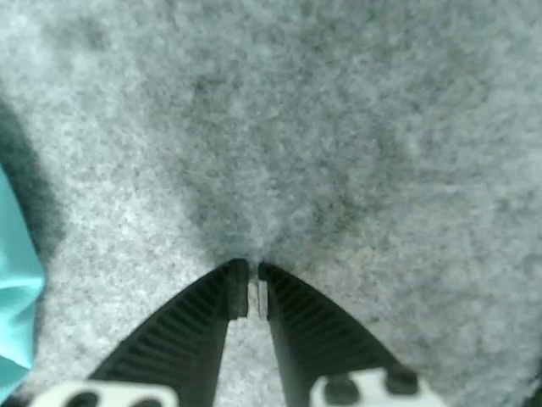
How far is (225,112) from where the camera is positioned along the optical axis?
130mm

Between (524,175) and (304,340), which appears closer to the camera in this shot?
(304,340)

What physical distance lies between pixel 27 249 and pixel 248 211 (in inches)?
2.90

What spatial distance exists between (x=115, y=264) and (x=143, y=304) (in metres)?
0.020

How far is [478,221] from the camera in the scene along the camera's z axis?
14.3 centimetres

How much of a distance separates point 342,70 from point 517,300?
0.377 ft

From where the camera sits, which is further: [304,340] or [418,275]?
[418,275]

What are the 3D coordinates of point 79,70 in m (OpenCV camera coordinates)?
(-0.059, -0.041, 0.124)

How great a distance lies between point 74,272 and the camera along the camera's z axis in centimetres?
14.7

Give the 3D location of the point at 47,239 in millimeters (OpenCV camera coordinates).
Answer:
(-79, 14, 143)

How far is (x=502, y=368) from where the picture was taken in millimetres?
165

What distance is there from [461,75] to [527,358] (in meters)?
0.124

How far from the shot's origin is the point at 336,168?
0.137 meters

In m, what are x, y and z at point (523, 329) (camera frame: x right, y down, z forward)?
(0.108, 0.053, 0.159)

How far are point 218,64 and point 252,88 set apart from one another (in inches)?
0.53

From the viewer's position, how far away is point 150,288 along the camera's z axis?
0.151 metres

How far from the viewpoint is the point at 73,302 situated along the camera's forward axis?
151mm

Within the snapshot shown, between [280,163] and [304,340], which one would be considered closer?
[304,340]

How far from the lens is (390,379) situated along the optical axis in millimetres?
80

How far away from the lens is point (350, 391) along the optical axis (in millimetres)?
77

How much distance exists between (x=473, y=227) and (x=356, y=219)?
4.3cm
